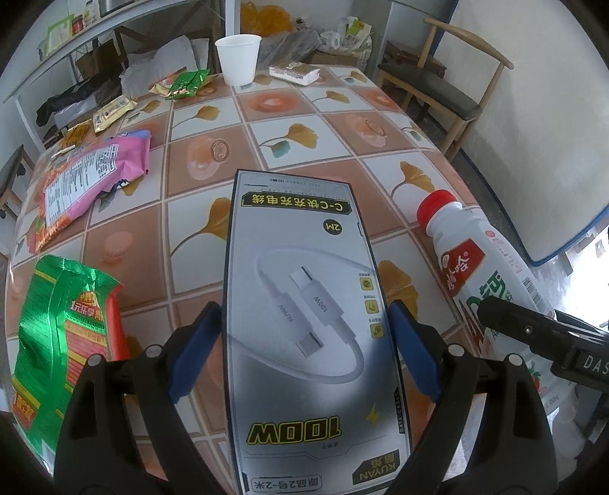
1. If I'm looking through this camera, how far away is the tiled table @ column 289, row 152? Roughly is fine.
9 in.
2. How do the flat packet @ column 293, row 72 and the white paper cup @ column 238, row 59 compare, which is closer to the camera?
The white paper cup.
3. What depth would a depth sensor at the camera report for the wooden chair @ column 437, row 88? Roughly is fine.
25 in.
